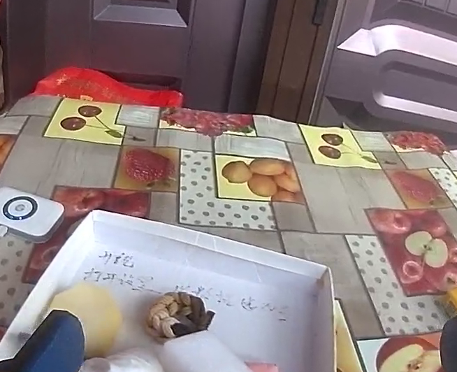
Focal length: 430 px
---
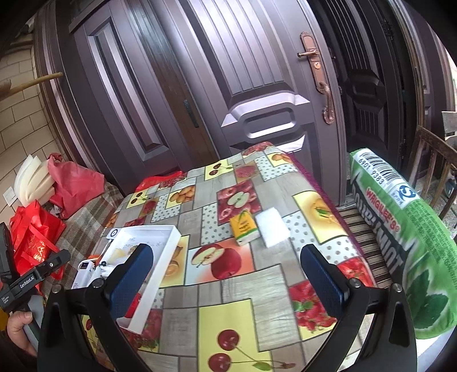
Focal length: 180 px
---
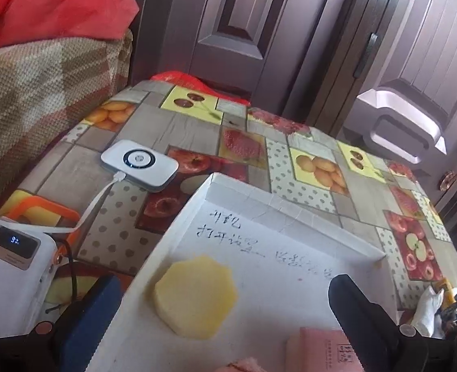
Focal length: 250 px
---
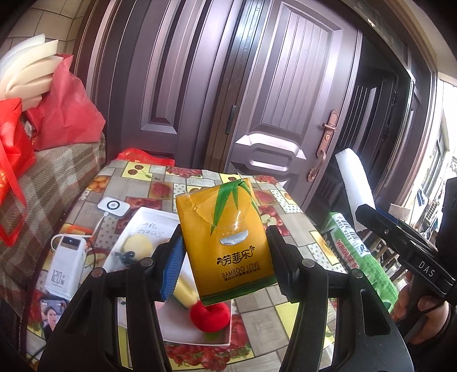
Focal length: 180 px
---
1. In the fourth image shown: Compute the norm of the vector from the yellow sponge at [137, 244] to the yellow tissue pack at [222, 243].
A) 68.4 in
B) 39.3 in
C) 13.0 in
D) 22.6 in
C) 13.0 in
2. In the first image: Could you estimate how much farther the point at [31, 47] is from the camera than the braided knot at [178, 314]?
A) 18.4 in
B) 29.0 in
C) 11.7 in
A) 18.4 in
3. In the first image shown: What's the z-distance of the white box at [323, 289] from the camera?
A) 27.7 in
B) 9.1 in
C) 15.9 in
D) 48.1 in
C) 15.9 in
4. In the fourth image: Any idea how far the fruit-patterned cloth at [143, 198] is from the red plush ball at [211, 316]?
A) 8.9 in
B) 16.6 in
B) 16.6 in
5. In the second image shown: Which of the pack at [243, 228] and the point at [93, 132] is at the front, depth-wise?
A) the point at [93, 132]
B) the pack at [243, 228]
B) the pack at [243, 228]
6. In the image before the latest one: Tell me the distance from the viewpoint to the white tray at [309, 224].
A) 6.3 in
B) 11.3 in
B) 11.3 in
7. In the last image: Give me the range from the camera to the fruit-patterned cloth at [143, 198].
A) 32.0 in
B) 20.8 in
B) 20.8 in
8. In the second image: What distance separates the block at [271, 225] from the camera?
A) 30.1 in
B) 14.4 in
B) 14.4 in
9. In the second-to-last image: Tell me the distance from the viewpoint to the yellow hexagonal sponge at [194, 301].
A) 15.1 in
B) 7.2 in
B) 7.2 in
